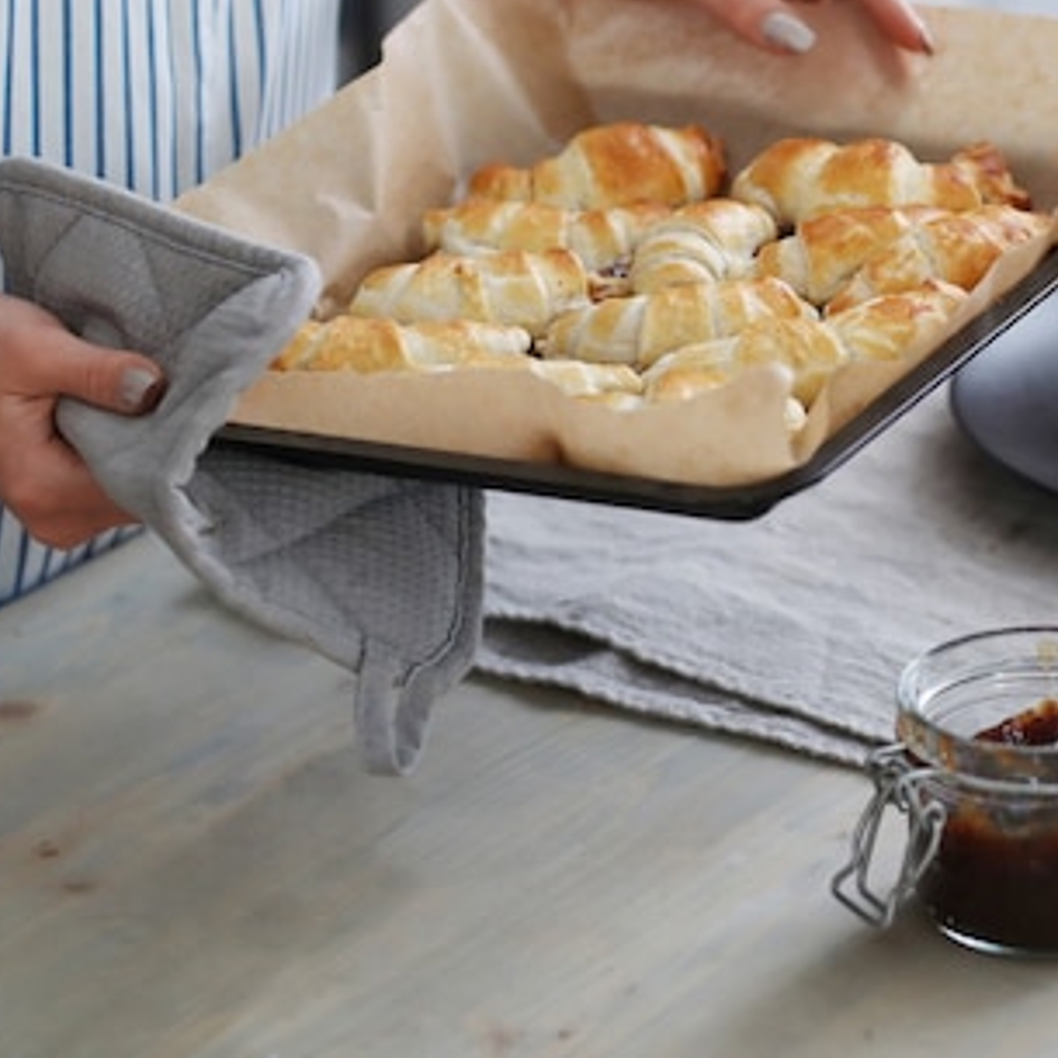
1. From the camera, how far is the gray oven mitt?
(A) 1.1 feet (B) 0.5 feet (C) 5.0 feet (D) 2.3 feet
C
